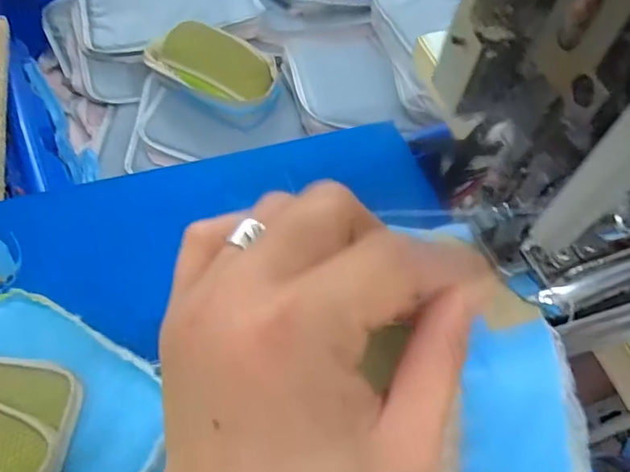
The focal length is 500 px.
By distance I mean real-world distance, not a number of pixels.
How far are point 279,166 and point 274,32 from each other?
25.4cm

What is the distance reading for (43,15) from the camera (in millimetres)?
940

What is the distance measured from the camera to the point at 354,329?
0.127 m

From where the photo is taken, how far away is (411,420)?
0.148 metres

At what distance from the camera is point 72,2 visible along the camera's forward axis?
0.932 metres

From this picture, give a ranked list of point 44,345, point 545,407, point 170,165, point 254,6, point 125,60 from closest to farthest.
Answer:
point 545,407, point 44,345, point 170,165, point 125,60, point 254,6

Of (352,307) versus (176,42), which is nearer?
(352,307)

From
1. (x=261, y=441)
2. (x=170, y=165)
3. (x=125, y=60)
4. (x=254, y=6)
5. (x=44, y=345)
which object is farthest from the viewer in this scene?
(x=254, y=6)

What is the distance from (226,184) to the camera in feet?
2.721

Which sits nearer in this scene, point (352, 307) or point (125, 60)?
point (352, 307)

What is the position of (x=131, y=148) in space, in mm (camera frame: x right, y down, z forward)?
(-286, -136, 787)

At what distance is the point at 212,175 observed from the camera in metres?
0.810

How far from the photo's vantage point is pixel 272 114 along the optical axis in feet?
2.623

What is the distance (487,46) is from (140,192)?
67.3 centimetres

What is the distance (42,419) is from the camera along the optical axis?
345 millimetres

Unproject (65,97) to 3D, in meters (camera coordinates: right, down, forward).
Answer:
(-0.417, -0.232, 0.843)

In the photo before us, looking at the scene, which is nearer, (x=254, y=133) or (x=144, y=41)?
(x=254, y=133)

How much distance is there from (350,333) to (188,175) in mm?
705

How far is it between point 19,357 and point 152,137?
1.505ft

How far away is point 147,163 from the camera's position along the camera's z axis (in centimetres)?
78.4

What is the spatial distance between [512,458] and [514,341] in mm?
41

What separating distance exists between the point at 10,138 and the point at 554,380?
71.9cm

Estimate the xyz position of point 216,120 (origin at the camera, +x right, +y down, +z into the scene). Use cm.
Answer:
(-15.1, -17.7, 77.3)
